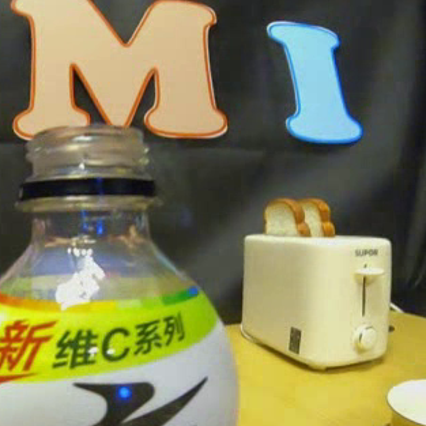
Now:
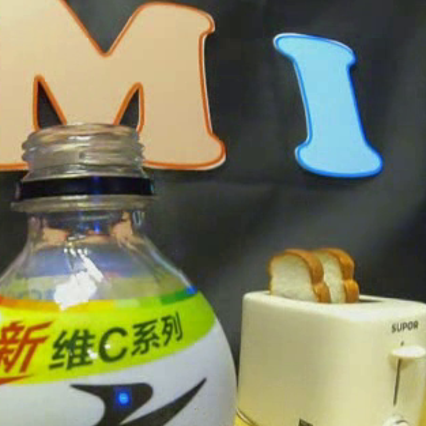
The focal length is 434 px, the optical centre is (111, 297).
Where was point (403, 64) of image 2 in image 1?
[385, 44]
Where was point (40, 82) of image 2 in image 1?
[74, 68]
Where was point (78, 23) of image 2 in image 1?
[102, 18]
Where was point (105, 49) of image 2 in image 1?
[126, 40]
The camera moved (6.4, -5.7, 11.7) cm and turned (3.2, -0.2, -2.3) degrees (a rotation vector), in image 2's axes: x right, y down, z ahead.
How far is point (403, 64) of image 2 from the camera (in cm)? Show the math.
In image 1: (385, 44)
Lens distortion: too large to triangulate
Estimated depth ≈ 65.1 cm
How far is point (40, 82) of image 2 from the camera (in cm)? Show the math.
In image 1: (74, 68)
Lens distortion: too large to triangulate
Estimated depth ≈ 60.0 cm
